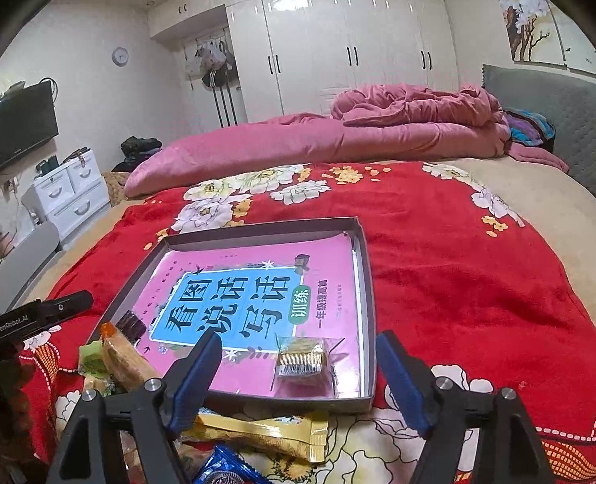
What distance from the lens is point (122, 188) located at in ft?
4.510

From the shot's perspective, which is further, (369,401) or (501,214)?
(501,214)

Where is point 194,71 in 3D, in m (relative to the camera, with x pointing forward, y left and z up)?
(2.499, 1.367, 2.333)

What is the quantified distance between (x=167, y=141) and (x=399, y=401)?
122.42 inches

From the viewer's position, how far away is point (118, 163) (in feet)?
5.694

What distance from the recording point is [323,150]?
62.3cm

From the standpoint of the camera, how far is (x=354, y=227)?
11.87 inches

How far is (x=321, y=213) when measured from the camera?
0.370 metres

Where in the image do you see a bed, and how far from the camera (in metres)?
(483, 289), 0.196 metres

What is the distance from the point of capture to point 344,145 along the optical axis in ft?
2.025

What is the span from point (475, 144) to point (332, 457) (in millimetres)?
942

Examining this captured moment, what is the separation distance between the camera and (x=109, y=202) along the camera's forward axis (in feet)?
4.356

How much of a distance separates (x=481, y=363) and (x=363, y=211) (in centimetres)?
25.8

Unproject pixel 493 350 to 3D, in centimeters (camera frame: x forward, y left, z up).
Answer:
(14.6, -17.0, -8.8)

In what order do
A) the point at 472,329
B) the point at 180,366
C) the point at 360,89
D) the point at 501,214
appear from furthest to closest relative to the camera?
the point at 360,89, the point at 501,214, the point at 472,329, the point at 180,366

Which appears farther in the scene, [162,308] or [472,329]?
[162,308]

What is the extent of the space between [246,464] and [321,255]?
0.232m

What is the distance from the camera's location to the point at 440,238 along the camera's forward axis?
0.886ft
